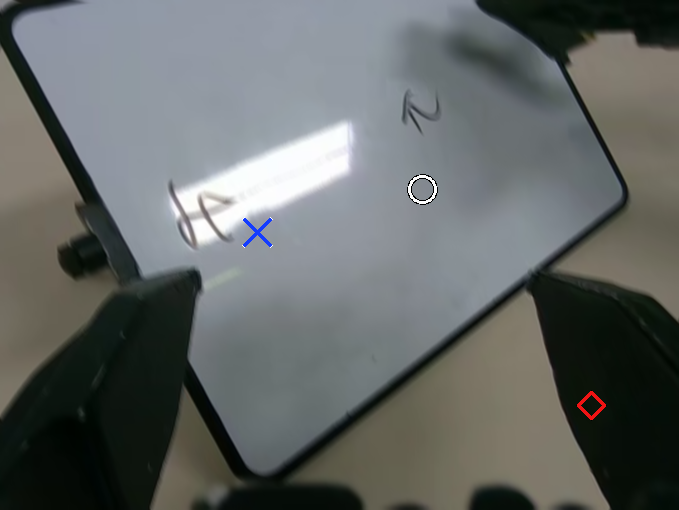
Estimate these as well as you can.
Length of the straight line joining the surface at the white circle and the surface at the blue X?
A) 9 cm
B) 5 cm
A)
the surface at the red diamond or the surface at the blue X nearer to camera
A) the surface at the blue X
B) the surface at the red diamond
B)
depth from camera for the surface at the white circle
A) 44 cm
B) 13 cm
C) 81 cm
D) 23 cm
D)
